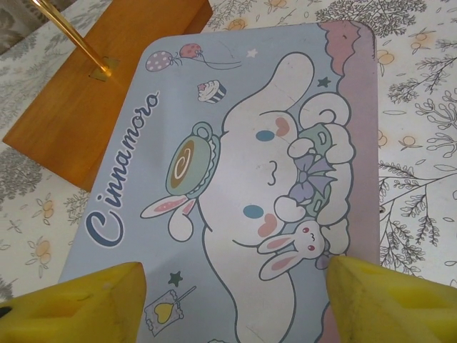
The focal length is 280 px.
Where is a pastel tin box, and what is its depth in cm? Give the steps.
Pixel: (237, 179)
Endpoints: (96, 182), (376, 182)
Apparent size = 376 - 96 = 280 px
True size ~ 12.7 cm
Depth = focal length * true size / apparent size = 280 * 12.7 / 280 = 12.7 cm
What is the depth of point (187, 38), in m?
0.160
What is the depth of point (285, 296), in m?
0.097
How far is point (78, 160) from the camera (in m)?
0.229
